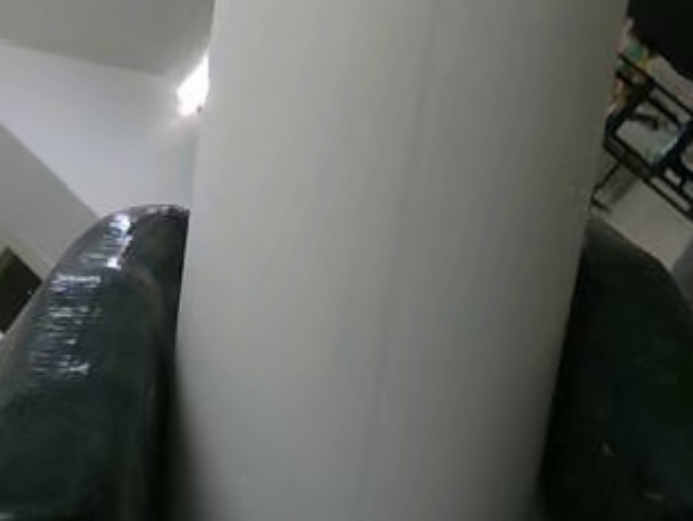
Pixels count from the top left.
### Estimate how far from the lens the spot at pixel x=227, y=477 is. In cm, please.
Depth: 7.0 centimeters.

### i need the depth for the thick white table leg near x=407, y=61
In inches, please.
Roughly 2.4 inches.

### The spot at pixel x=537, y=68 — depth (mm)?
About 64 millimeters from the camera.

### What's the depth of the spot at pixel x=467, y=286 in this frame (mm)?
66 millimeters, roughly.

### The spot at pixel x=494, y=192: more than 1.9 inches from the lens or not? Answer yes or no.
Yes

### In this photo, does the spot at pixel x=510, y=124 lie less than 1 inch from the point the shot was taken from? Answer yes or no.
No

